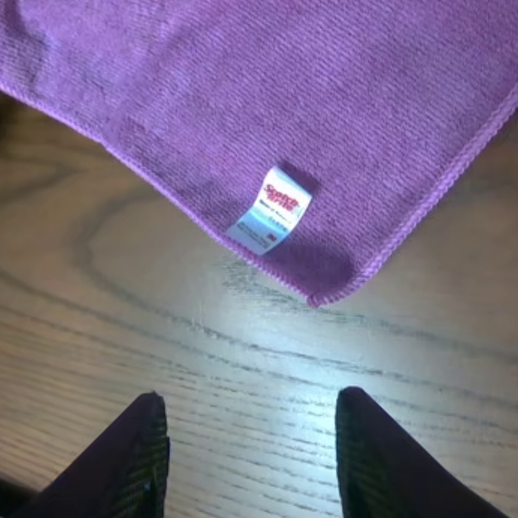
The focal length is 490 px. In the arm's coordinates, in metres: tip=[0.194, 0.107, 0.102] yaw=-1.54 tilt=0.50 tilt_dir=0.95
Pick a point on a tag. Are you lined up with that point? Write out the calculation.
Tag: pixel (268, 222)
Where the gripper would land: (356, 301)
Error right in the image: about -0.037 m
Error up in the image: about 0.031 m
Image right, in the arm's axes = (cos(yaw), sin(yaw)) = (cos(-1.54), sin(-1.54)) = (0.031, -1.000)
Image up, in the arm's axes = (-sin(yaw), cos(yaw)) = (1.000, 0.031)
Move = error right * image right + error up * image up = -0.037 * (0.031, -1.000) + 0.031 * (1.000, 0.031) = (0.030, 0.038) m
New position = tip + move = (0.194, 0.107) + (0.030, 0.038) = (0.224, 0.145) m
Distance to move = sqrt(0.030^2 + 0.038^2) = 0.048 m
Lined up (within 0.02 m)? 0.048 >= 0.02, so no
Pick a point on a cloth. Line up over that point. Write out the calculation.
Cloth: pixel (352, 83)
Where the gripper would land: (356, 301)
Error right in the image: about -0.004 m
Error up in the image: about 0.086 m
Image right, in the arm's axes = (cos(yaw), sin(yaw)) = (cos(-1.54), sin(-1.54)) = (0.031, -1.000)
Image up, in the arm's axes = (-sin(yaw), cos(yaw)) = (1.000, 0.031)
Move = error right * image right + error up * image up = -0.004 * (0.031, -1.000) + 0.086 * (1.000, 0.031) = (0.086, 0.007) m
New position = tip + move = (0.194, 0.107) + (0.086, 0.007) = (0.280, 0.114) m
Distance to move = sqrt(0.086^2 + 0.007^2) = 0.086 m
Lined up already (within 0.02 m)? 0.086 >= 0.02, so no
